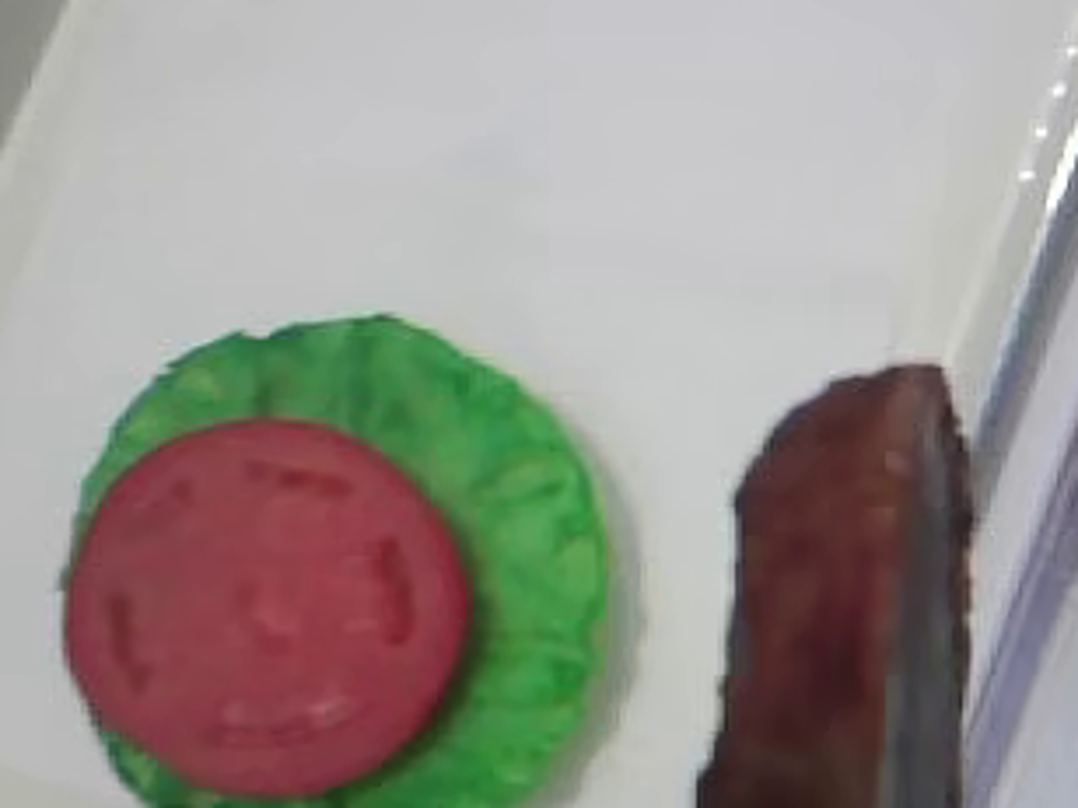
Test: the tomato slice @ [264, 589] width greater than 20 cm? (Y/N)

N

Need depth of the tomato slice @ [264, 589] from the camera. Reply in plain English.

Somewhere near 35.9 cm.

